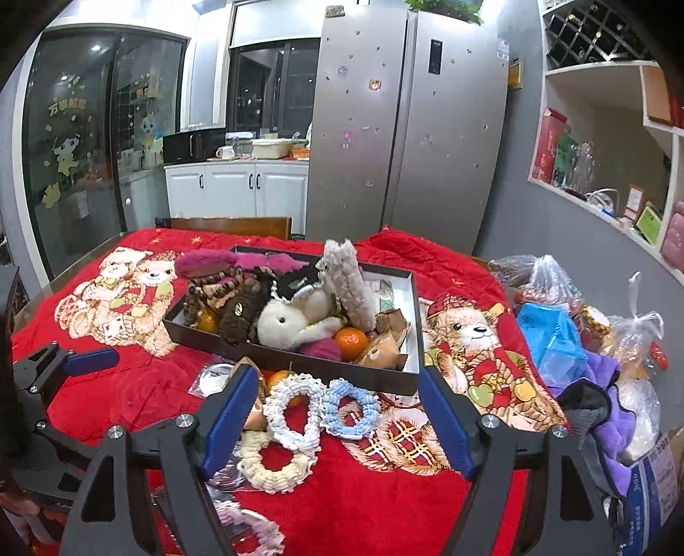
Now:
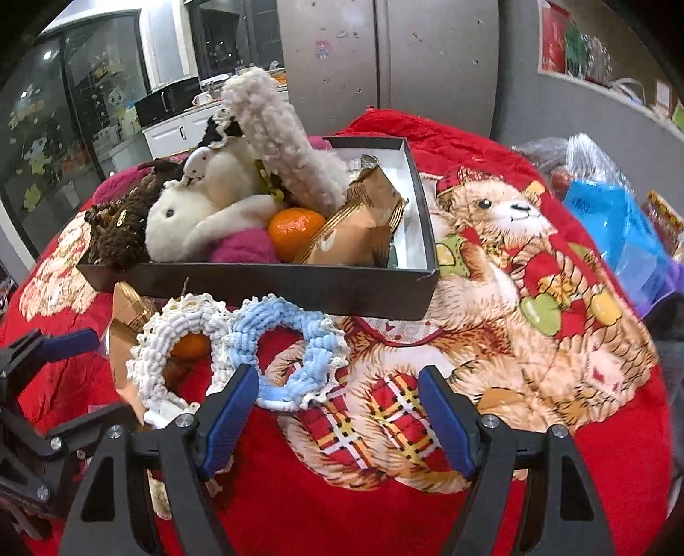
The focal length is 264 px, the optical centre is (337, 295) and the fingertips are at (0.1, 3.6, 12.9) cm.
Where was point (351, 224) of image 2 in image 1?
[388, 347]
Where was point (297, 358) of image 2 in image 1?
[351, 410]
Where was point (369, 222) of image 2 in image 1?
[394, 347]
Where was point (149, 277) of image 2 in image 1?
[256, 353]
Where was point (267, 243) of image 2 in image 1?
[338, 348]
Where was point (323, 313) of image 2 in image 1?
[366, 389]
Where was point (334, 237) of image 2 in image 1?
[378, 353]
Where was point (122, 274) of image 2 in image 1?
[232, 346]
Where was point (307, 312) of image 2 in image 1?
[358, 388]
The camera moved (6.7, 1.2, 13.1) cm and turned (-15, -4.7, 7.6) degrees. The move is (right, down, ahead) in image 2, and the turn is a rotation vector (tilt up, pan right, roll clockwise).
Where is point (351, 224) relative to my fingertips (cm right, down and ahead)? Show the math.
In image 1: (388, 347)
Lens distortion: small
With the camera's turn undone = (388, 347) rotated by (15, 4.7, -7.6) degrees = (412, 269)
Parallax in x = 412 - 351 = 61 px
Pixels from centre = 412 - 337 = 75 px
Depth = (focal length * move right - pixels from centre * move ahead) / parallax = (264 * 6.7 - 75 * 13.1) / 61 = (1768.8 - 982.5) / 61 = 786.3 / 61 = 12.9 cm
Right of the camera = (x - centre x) * depth / focal length = (351 - 337) * 12.9 / 264 = 0.7 cm
Down from the camera = (y - centre y) * depth / focal length = (224 - 295) * 12.9 / 264 = -3.5 cm
From the fingertips = (right, down, depth) - fingertips = (0.7, -3.5, 12.9) - (0.1, 3.6, 12.9) = (0.6, -7.1, 0.0) cm
Between the fingers? no
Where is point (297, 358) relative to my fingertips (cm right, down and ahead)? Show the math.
In image 1: (351, 410)
Lens distortion: small
With the camera's turn undone = (351, 410) rotated by (15, 4.7, -7.6) degrees = (381, 331)
Parallax in x = 381 - 297 = 84 px
Pixels from centre = 381 - 337 = 44 px
Depth = (focal length * move right - pixels from centre * move ahead) / parallax = (264 * 6.7 - 44 * 13.1) / 84 = (1768.8 - 576.4) / 84 = 1192.4 / 84 = 14.2 cm
Right of the camera = (x - centre x) * depth / focal length = (297 - 337) * 14.2 / 264 = -2.2 cm
Down from the camera = (y - centre y) * depth / focal length = (358 - 295) * 14.2 / 264 = 3.4 cm
From the fingertips = (right, down, depth) - fingertips = (-2.2, 3.4, 14.2) - (0.1, 3.6, 12.9) = (-2.3, -0.2, 1.3) cm
Between the fingers? maybe
